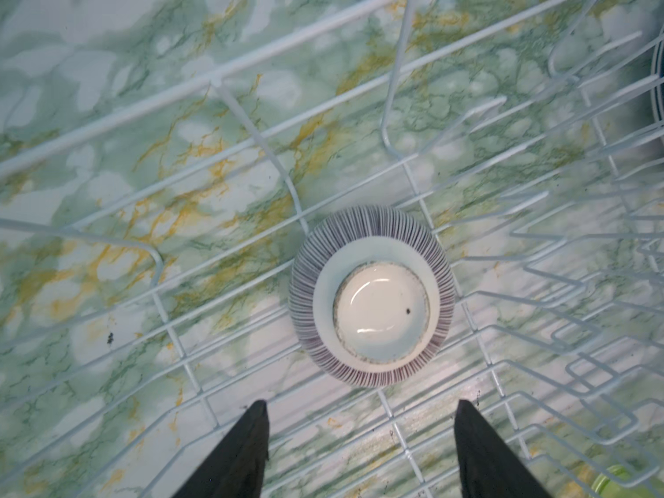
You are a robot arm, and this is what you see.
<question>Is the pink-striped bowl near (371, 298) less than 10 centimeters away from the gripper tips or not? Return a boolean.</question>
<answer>True</answer>
